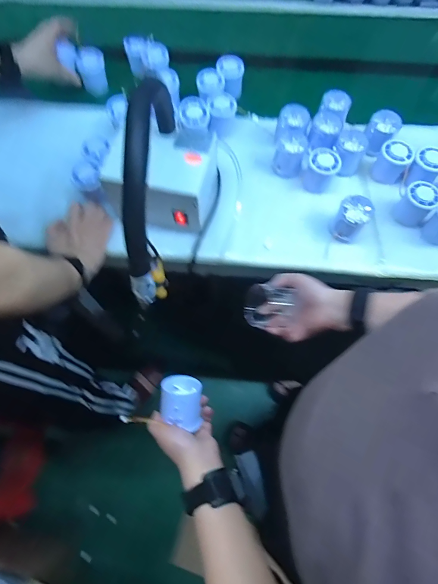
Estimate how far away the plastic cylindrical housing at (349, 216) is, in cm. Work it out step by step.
Opposite edges: (362, 195), (342, 242)
Physical span ≈ 8.6 cm
Span in pixels = √((362 − 342)² + (242 − 195)²) = 51 px
Focal length ≈ 330 px
Distance = focal length × physical span / span in pixels = 330 × 8.6 / 51 = 55.6 cm
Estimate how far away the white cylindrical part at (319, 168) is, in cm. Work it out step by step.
Opposite edges: (321, 147), (321, 193)
Physical span ≈ 8.3 cm
Span in pixels = 193 − 147 = 46 px
Distance = focal length × physical span / span in pixels = 330 × 8.3 / 46 = 59.5 cm
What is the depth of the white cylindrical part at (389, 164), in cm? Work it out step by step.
Opposite edges: (403, 141), (381, 183)
Physical span ≈ 8.7 cm
Span in pixels = √((403 − 381)² + (183 − 141)²) = 47 px
Distance = focal length × physical span / span in pixels = 330 × 8.7 / 47 = 61.1 cm
